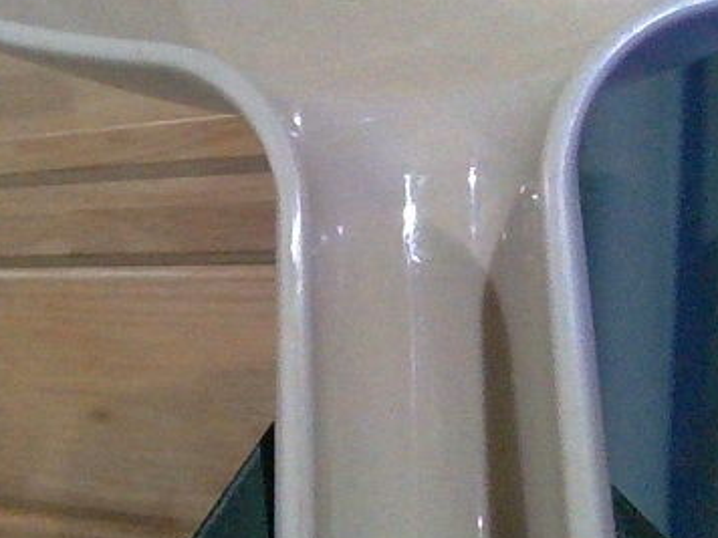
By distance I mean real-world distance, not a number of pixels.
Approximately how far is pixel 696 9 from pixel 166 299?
1.752 ft

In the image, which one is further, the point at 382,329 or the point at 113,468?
the point at 113,468

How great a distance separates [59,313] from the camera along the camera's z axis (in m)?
0.61

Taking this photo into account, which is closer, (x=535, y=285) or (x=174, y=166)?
(x=535, y=285)

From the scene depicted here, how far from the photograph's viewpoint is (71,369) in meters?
0.63

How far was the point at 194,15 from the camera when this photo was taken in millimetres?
159

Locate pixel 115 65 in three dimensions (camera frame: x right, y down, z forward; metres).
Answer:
(-0.028, -0.023, 0.091)

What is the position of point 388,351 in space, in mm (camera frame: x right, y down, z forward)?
(3, 9, 87)

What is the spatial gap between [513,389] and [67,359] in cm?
59.5

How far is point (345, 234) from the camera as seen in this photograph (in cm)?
9.0

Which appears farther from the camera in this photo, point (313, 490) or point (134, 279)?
point (134, 279)

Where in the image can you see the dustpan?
(438,164)

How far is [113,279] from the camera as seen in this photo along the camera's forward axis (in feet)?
1.93

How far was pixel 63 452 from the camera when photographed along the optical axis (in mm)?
651

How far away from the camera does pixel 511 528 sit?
0.08m

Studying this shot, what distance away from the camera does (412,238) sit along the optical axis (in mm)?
92

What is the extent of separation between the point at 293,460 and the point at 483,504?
0.067 feet
